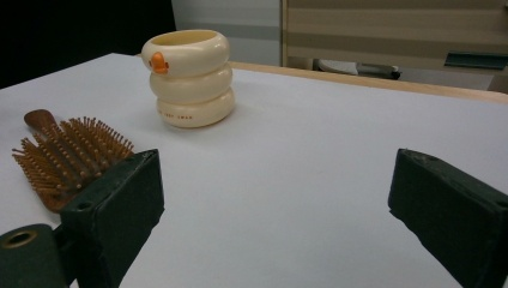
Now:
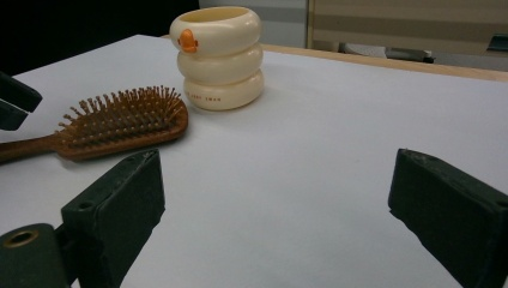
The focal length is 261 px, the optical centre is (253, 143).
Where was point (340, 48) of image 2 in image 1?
[314, 64]
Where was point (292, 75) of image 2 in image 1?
[263, 92]
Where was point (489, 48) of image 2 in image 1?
[446, 64]
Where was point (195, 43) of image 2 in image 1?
[166, 65]
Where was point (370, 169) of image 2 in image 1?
[332, 180]
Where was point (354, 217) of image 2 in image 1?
[316, 226]
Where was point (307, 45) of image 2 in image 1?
[282, 61]
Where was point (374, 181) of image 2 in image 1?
[335, 191]
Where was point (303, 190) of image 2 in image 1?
[270, 202]
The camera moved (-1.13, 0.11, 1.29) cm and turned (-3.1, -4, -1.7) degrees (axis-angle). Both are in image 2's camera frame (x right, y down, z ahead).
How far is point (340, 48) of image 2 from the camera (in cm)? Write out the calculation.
Same point in image 1: (314, 64)
Lens distortion: small
With the camera's turn undone = (314, 64) rotated by (3.1, 4, 1.7) degrees = (338, 49)
Shift in x = 338 - 340 = -2 px, too small to triangulate
Depth ~ 179.9 cm
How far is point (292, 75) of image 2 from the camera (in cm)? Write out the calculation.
Same point in image 1: (263, 92)
Lens distortion: small
With the camera's turn undone = (263, 92) rotated by (3.1, 4, 1.7) degrees = (283, 77)
Shift in x = 283 - 292 = -9 px, too small to triangulate
Depth ~ 38.6 cm
